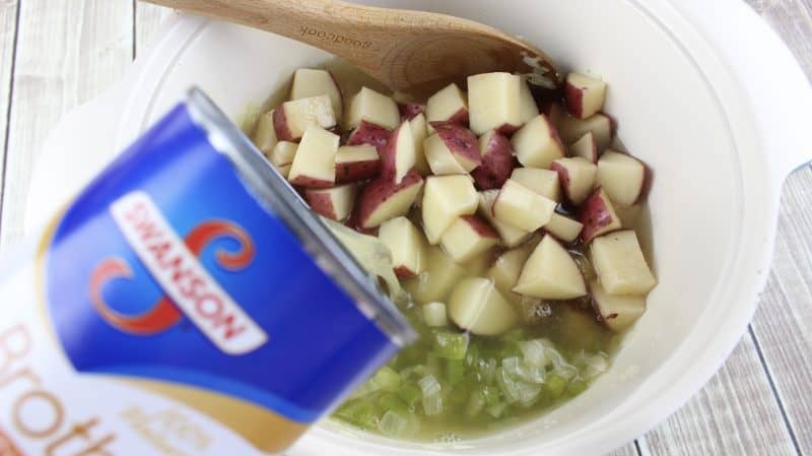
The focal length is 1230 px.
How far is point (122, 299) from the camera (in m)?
0.353
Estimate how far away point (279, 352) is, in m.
0.355
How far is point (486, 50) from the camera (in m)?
0.549
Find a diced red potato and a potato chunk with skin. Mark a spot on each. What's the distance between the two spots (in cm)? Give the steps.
Diced red potato: at (550, 273), depth ≈ 51.9 cm
Potato chunk with skin: at (480, 308), depth ≈ 52.1 cm
Offset across the image ≈ 3.3 cm
Depth offset = 52.1 − 51.9 = 0.2 cm
Straight-line distance = √(offset across the image² + depth offset²) = √(3.3² + 0.2²) = 3.3 cm
